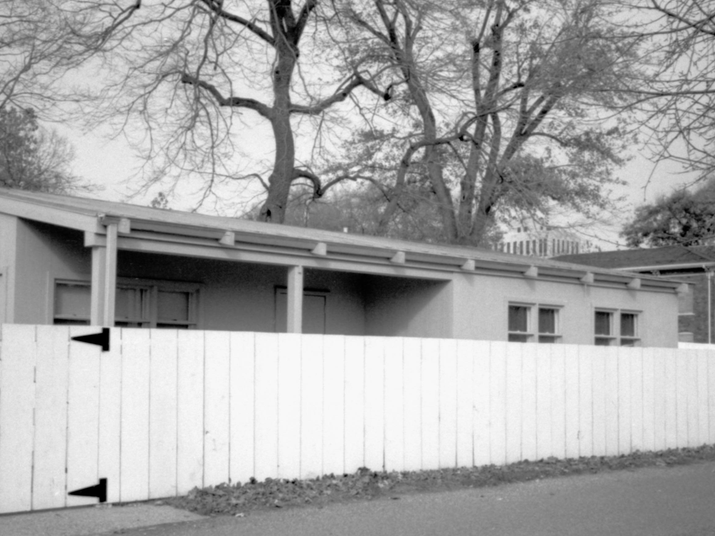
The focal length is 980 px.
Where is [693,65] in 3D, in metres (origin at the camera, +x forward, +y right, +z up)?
(8.44, 2.83, 1.71)

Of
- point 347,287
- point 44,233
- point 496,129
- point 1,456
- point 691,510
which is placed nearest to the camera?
point 1,456

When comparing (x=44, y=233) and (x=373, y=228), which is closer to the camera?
(x=44, y=233)

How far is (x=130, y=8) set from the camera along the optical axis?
21.2m

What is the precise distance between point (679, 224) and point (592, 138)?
33.3 meters

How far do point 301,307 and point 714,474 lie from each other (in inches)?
244

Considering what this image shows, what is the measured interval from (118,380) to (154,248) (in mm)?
3726

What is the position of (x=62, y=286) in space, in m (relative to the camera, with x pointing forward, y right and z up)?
(13.61, -4.13, -0.25)

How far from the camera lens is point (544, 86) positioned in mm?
17512

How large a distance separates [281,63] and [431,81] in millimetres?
4754

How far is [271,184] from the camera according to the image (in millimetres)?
28711

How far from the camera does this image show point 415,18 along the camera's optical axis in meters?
21.2

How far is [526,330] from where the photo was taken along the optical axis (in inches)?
739

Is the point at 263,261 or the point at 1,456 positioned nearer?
the point at 1,456

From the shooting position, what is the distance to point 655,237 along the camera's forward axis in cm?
6368

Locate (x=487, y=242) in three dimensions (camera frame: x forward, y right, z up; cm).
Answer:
(3867, 506, 100)

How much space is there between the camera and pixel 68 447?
9.14m

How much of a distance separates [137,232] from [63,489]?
4491 mm

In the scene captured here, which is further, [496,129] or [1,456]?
[496,129]

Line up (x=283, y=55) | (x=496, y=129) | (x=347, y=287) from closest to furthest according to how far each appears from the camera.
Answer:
1. (x=347, y=287)
2. (x=283, y=55)
3. (x=496, y=129)

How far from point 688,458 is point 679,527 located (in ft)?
20.1

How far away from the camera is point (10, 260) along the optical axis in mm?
12982

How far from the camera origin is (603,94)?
38.8ft
